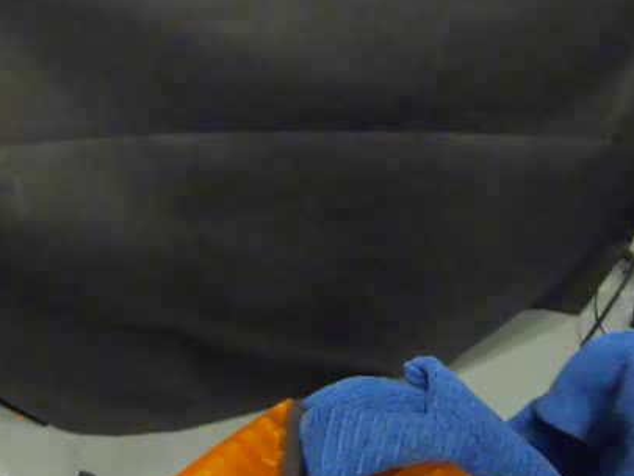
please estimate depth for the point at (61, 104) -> 43.0 centimetres
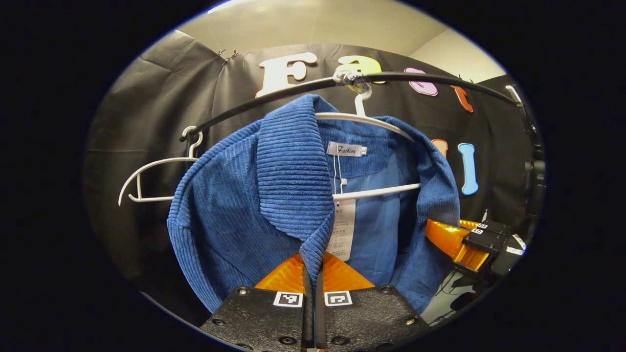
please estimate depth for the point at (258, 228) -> 11.9 centimetres
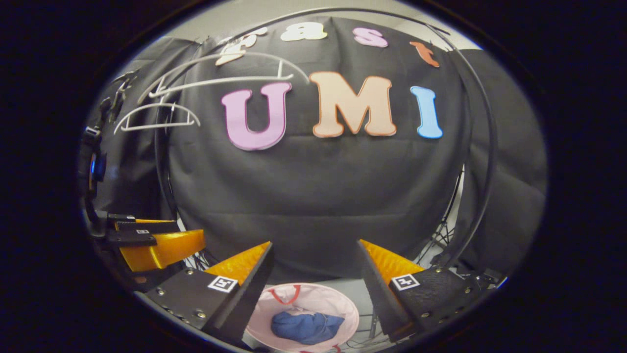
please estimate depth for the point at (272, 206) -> 60.8 centimetres
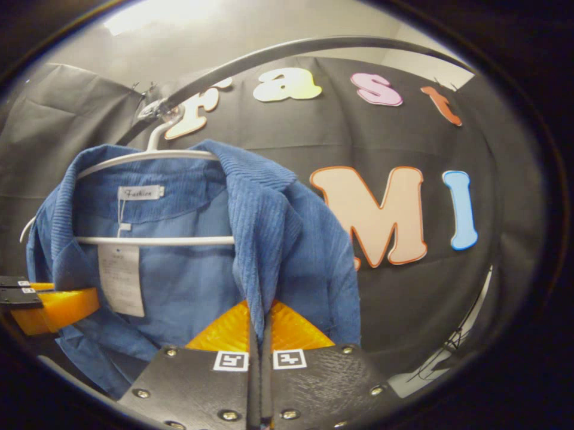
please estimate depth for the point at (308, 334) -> 8.6 centimetres
